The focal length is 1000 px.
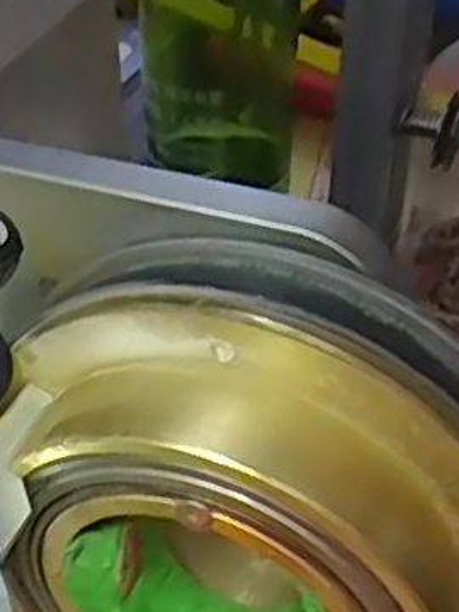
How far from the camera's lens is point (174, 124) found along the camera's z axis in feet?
1.522

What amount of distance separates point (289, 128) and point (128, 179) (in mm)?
334

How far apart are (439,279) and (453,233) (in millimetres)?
22

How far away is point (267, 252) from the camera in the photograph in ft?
0.602

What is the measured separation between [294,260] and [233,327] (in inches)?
0.77

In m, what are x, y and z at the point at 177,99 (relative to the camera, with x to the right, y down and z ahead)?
(-0.023, -0.088, 0.455)

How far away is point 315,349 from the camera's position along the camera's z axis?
0.546ft

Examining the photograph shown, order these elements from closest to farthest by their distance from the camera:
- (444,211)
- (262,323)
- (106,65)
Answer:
1. (262,323)
2. (106,65)
3. (444,211)

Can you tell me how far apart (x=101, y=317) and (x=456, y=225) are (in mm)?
305

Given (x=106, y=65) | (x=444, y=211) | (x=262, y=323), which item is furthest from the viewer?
(x=444, y=211)

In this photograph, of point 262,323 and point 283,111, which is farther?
point 283,111

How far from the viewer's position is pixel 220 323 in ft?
0.560

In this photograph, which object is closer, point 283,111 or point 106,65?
point 106,65

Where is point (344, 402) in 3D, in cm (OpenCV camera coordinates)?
(1.9, 1.6, 17.0)

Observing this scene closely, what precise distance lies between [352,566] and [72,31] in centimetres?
31.1

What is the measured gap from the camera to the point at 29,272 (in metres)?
0.214

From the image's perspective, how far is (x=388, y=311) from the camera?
179 millimetres

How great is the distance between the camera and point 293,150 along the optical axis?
51.2 centimetres

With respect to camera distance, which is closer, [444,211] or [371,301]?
[371,301]

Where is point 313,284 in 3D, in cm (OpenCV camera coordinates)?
(1.5, -0.3, 18.0)

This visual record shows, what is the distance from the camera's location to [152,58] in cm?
45.8

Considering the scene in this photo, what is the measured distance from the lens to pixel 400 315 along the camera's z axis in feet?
0.587

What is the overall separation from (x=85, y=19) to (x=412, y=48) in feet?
0.463
